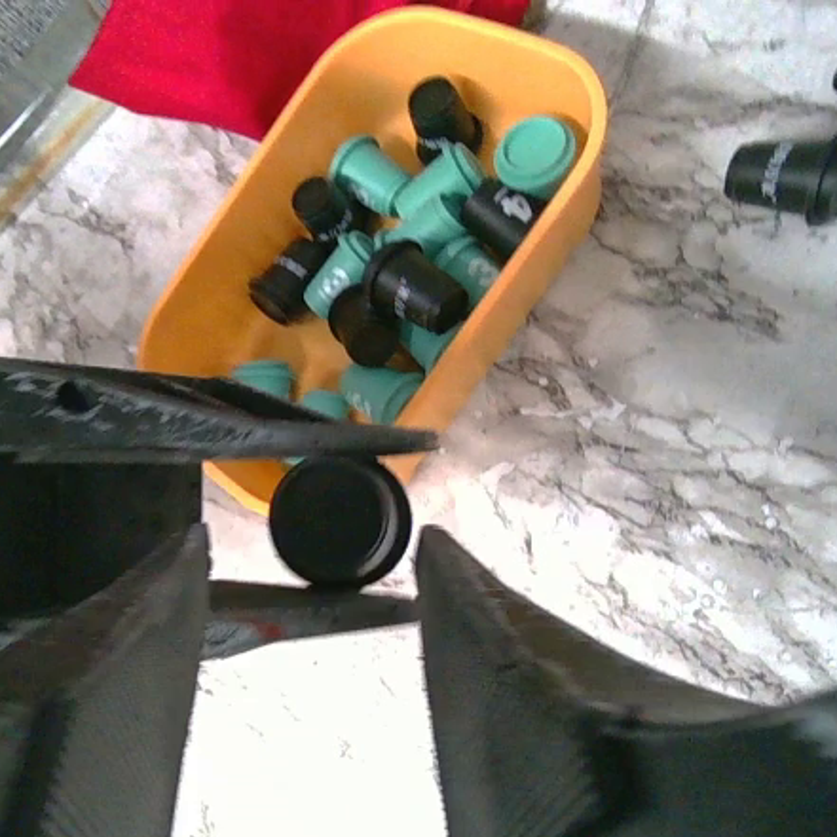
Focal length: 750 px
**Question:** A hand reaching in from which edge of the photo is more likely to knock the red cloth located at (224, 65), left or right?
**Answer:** left

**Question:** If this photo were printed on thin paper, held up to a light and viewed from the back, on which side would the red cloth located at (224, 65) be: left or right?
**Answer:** right

